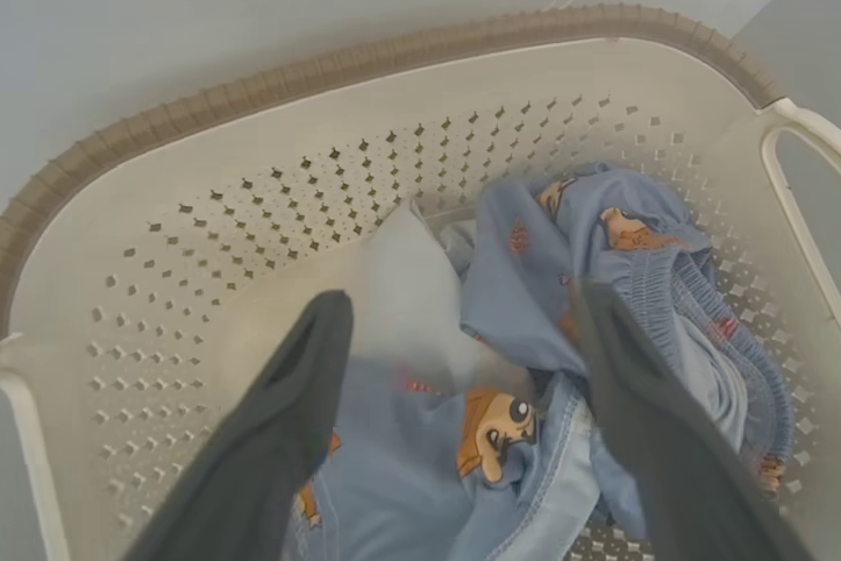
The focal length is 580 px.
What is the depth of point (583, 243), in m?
0.259
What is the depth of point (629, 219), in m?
0.261
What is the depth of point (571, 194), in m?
0.272
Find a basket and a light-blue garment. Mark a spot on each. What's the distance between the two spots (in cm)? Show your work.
Basket: at (173, 234), depth ≈ 22.3 cm
Light-blue garment: at (535, 249), depth ≈ 26.8 cm
Offset across the image ≈ 14.4 cm
Depth offset = 26.8 − 22.3 = 4.5 cm
Straight-line distance = √(offset across the image² + depth offset²) = √(14.4² + 4.5²) = 15.1 cm
